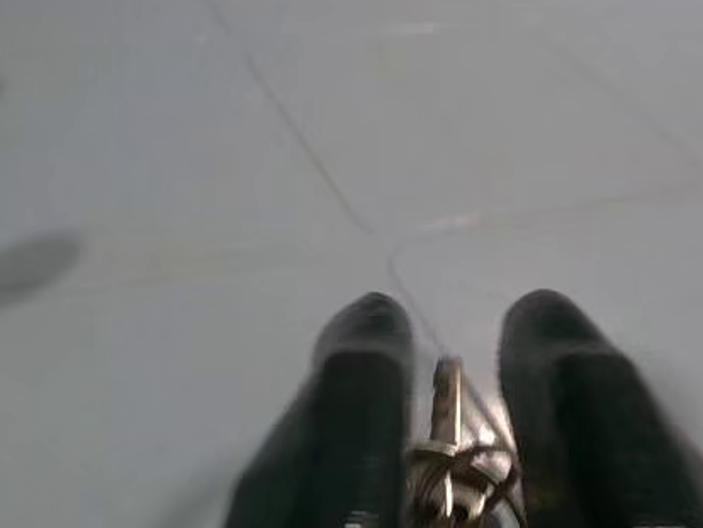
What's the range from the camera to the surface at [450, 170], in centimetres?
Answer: I'd say 18.6 centimetres.
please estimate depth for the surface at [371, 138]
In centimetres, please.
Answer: Depth: 19.7 centimetres.
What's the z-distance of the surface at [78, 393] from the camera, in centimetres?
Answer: Maybe 13.1 centimetres.
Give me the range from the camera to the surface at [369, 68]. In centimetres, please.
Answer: Depth: 22.6 centimetres.
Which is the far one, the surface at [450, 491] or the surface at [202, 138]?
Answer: I'd go with the surface at [202, 138].
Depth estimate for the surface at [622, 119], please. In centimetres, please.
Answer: Close to 20.9 centimetres.
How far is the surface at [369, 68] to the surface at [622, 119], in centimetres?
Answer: I get 8.1 centimetres.
